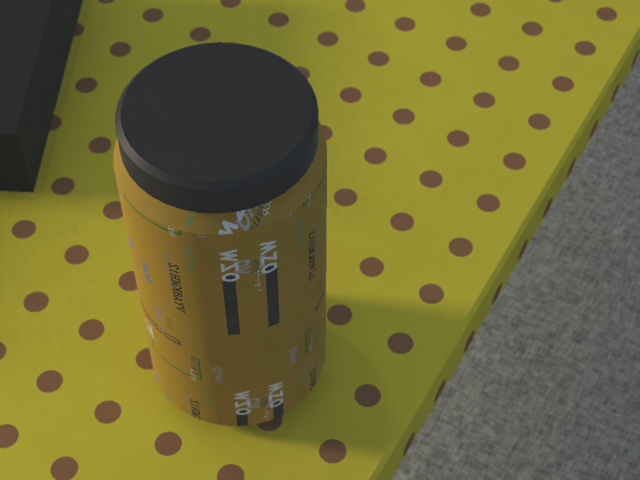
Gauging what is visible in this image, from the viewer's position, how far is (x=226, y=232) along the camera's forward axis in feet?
1.290

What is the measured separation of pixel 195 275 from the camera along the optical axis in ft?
1.352

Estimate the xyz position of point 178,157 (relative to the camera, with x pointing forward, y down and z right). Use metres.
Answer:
(0.386, -0.025, -0.043)

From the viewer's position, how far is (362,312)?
20.82 inches

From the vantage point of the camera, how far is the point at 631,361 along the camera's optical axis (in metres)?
1.379

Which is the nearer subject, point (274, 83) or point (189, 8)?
point (274, 83)

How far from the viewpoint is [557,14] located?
0.642 m

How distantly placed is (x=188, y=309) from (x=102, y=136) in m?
0.185

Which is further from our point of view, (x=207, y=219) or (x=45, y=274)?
(x=45, y=274)

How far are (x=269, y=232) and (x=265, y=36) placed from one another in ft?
0.832

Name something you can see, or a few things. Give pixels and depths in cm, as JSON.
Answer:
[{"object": "jar", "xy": [226, 228], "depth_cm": 39.3}]

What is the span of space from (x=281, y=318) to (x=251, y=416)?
61mm

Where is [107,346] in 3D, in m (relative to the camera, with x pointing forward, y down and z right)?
(0.518, 0.044, -0.088)

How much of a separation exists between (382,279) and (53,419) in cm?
14.9

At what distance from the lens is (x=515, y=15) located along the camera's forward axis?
2.105 feet

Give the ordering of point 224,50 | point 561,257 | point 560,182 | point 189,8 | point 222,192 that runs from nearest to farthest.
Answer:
point 222,192 → point 224,50 → point 560,182 → point 189,8 → point 561,257

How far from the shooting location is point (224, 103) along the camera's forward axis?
15.76 inches

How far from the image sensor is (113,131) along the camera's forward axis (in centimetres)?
59.2
